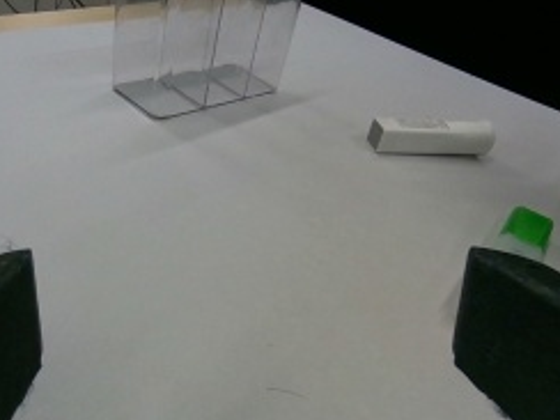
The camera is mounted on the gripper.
Estimate how far from the lens point (122, 405) is. About 0.167 metres.
Estimate how far from the lens point (450, 308) is. About 0.256 metres.
Estimate how far from the lens point (111, 168) is. About 0.281 metres.
Estimate how far from the lens point (258, 74) is. About 0.394 metres.
Estimate how far from the lens point (469, 354) is. About 0.094 metres.
